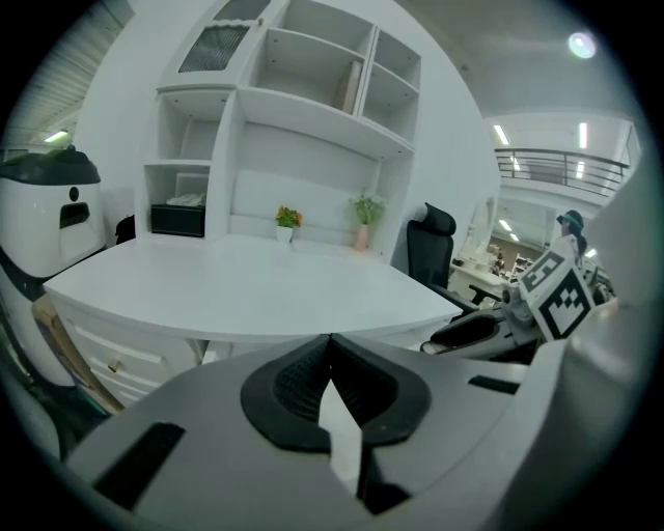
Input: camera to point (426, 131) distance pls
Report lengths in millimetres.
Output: Somewhere near 744 millimetres.
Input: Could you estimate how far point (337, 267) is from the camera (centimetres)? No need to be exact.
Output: It's 49 centimetres away.
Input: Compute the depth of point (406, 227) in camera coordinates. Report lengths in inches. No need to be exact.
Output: Roughly 37 inches.
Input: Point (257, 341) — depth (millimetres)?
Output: Around 175 millimetres.
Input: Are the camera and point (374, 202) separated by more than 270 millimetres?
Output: yes
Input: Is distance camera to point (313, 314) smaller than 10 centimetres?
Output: no
